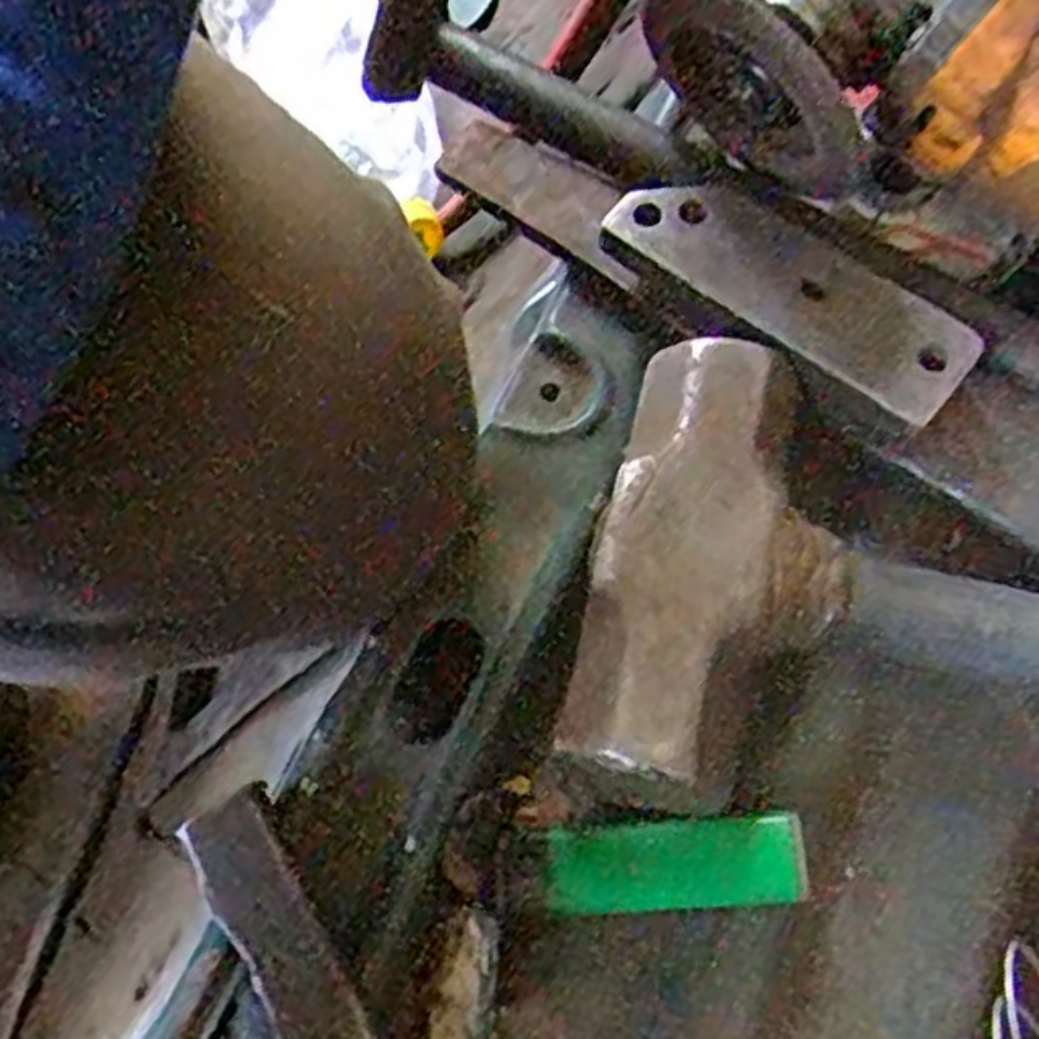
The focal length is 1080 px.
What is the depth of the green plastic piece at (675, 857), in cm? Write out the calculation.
Edge pixels: (546, 877), (805, 857)
Actual size ≈ 6.8 cm
Apparent size = sqrt((805 - 546)^2 + (877 - 857)^2) = 260 px
Distance from the camera = focal length * actual size / apparent size = 1080 * 6.8 / 260 = 28.2 cm
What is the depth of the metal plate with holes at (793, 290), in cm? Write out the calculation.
Edge pixels: (627, 192), (954, 394)
Actual size ≈ 11.3 cm
Apparent size = sqrt((954 - 627)^2 + (394 - 192)^2) = 384 px
Distance from the camera = focal length * actual size / apparent size = 1080 * 11.3 / 384 = 31.8 cm
